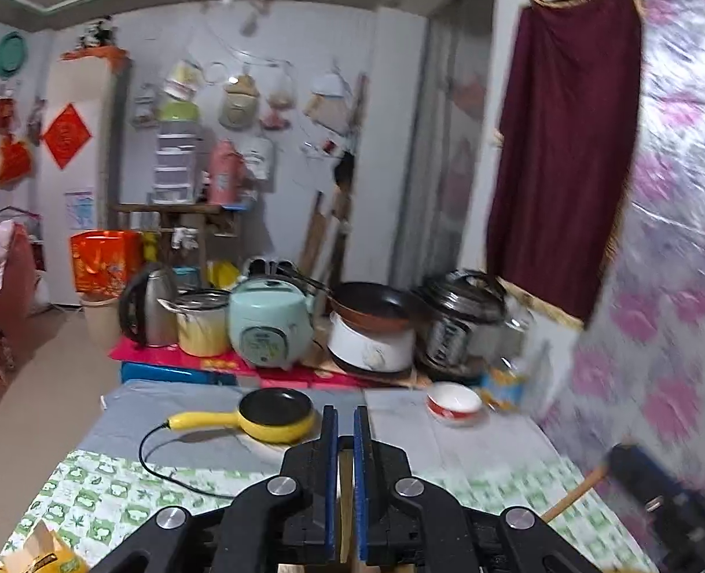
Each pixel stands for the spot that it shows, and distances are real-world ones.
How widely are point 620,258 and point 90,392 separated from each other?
190.6 cm

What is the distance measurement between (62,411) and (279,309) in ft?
3.85

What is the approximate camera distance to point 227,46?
1.87 m

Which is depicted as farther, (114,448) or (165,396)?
(165,396)

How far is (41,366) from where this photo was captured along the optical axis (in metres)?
1.30

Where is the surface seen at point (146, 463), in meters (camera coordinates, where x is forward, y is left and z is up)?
(0.476, 0.352, -0.290)

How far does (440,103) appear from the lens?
2.11 metres

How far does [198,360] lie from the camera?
0.87 metres

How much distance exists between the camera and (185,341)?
2.875 ft

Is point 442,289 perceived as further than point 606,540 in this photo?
Yes

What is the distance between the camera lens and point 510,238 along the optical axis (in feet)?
3.31

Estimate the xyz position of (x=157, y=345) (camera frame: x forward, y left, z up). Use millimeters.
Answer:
(894, 554, -156)

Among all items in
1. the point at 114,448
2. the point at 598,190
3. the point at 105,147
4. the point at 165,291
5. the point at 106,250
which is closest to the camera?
the point at 114,448

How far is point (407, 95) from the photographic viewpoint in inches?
78.45

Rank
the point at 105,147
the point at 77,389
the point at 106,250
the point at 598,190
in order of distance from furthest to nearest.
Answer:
the point at 105,147
the point at 106,250
the point at 77,389
the point at 598,190

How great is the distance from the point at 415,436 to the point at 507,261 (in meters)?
0.62

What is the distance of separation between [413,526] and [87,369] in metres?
1.90

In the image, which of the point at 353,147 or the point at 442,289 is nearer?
the point at 442,289

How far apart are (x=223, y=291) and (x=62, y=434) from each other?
931 millimetres

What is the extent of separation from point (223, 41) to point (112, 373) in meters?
2.12

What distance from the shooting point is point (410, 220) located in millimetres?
2320

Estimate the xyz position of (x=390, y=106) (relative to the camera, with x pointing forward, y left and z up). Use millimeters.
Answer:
(2007, -235, 1126)

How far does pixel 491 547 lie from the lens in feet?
0.19
